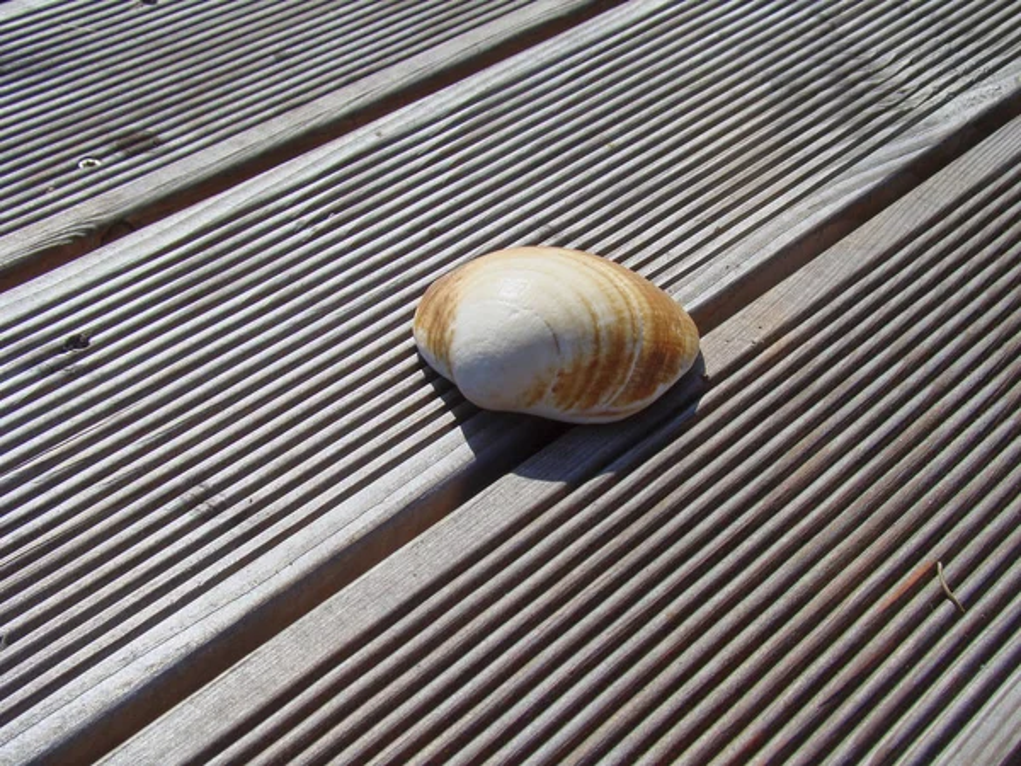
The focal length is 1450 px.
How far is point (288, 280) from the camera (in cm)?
49.0
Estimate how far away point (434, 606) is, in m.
0.413
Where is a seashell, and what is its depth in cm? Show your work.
Position in the image: (553, 336)
Edge pixels: (417, 319), (696, 353)
Size in the image = sqrt((696 - 417)^2 + (353 - 319)^2) = 281 px
Real size: about 8.6 cm
Depth = focal length * real size / size in the image = 1450 * 8.6 / 281 = 44.4 cm
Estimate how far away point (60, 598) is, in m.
0.418
